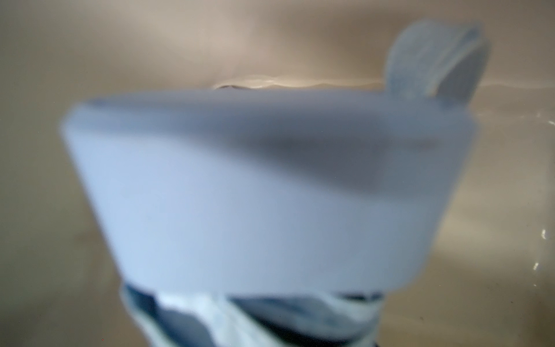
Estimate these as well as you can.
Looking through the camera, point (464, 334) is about 16.1 cm away.
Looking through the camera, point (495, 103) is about 14.2 cm away.
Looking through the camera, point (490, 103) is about 14.2 cm away.
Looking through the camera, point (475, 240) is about 15.3 cm away.
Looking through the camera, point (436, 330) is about 16.4 cm away.
